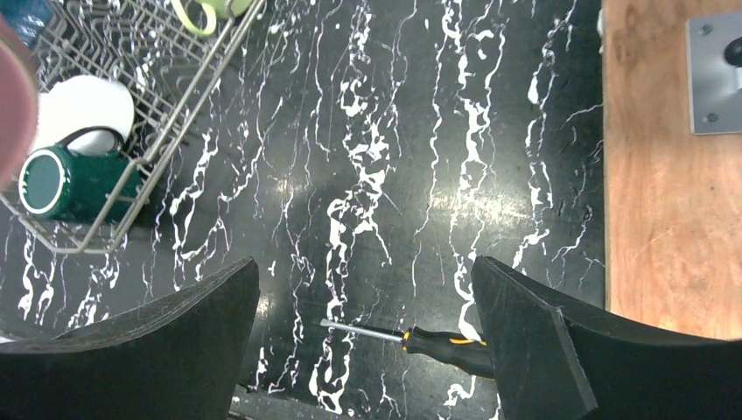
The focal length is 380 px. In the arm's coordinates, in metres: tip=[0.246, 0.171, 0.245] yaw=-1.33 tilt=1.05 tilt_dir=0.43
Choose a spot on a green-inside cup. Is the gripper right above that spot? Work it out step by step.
Green-inside cup: at (61, 184)
Going straight down, the gripper lands at: (437, 264)
Gap right in the picture ≈ -0.374 m
Gap up in the picture ≈ 0.087 m
Picture right, in the arm's axes = (cos(yaw), sin(yaw)) = (cos(-1.33), sin(-1.33)) = (0.238, -0.971)
Picture up, in the arm's axes = (-sin(yaw), cos(yaw)) = (0.971, 0.238)
Move = gap right · picture right + gap up · picture up = -0.374 · (0.238, -0.971) + 0.087 · (0.971, 0.238) = (-0.005, 0.384) m
Target = tip + move = (0.246, 0.171) + (-0.005, 0.384) = (0.241, 0.555) m
Distance to move = √((-0.005)² + 0.384²) = 0.384 m
Lined up (within 0.02 m)? 0.384 ≥ 0.02, so no
